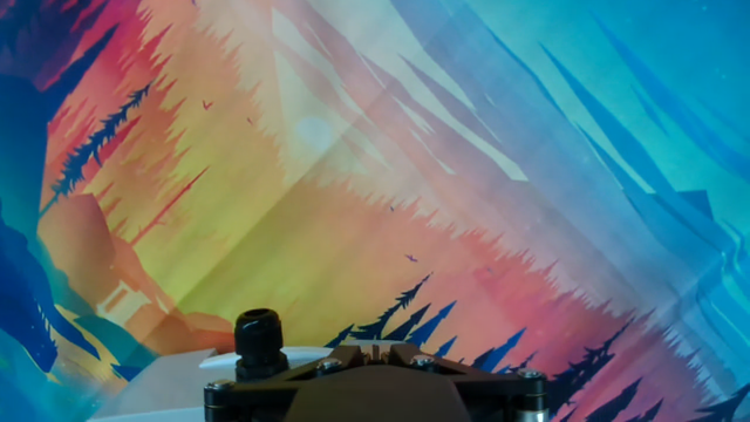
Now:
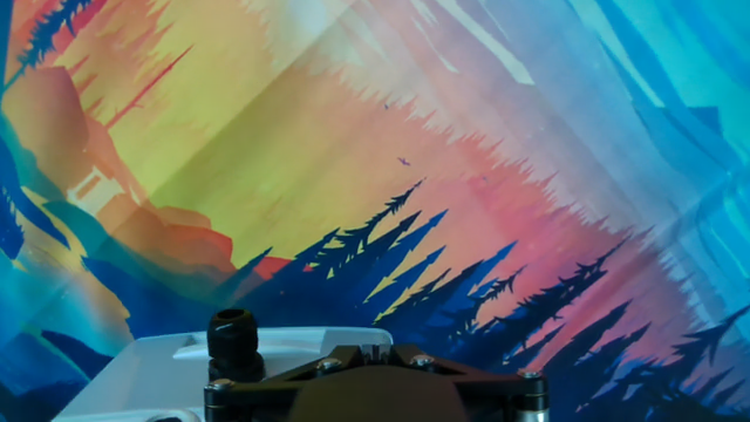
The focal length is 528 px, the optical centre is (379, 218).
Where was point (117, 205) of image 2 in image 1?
[145, 315]
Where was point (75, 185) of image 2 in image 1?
[104, 299]
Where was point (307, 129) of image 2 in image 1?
[319, 234]
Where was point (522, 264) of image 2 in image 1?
[532, 350]
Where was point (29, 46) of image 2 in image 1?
[62, 176]
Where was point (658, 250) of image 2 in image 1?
[662, 329]
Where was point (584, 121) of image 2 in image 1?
[579, 211]
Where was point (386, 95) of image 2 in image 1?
[390, 198]
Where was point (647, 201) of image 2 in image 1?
[647, 282]
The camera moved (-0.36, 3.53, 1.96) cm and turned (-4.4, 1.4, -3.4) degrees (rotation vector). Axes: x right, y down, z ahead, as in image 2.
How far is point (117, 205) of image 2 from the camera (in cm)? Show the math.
Match in image 1: (145, 315)
Lens distortion: small
With the camera's turn undone = (145, 315) rotated by (4.4, -1.4, 3.4) degrees = (128, 260)
Disparity in y = 260 - 205 = 55 px
Pixels from centre = 260 - 218 = 42 px
Depth = (focal length * move down - pixels from centre * move ahead) / disparity = (528 * 3.53 - 42 * 1.96) / 55 = (1863.84 - 82.32) / 55 = 1781.52 / 55 = 32.4 cm
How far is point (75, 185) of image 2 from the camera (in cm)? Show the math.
Match in image 1: (104, 299)
Lens distortion: small
With the camera's turn undone = (104, 299) rotated by (4.4, -1.4, 3.4) degrees = (86, 242)
Disparity in y = 242 - 185 = 57 px
Pixels from centre = 242 - 218 = 24 px
Depth = (focal length * move down - pixels from centre * move ahead) / disparity = (528 * 3.53 - 24 * 1.96) / 57 = (1863.84 - 47.04) / 57 = 1816.8 / 57 = 31.9 cm
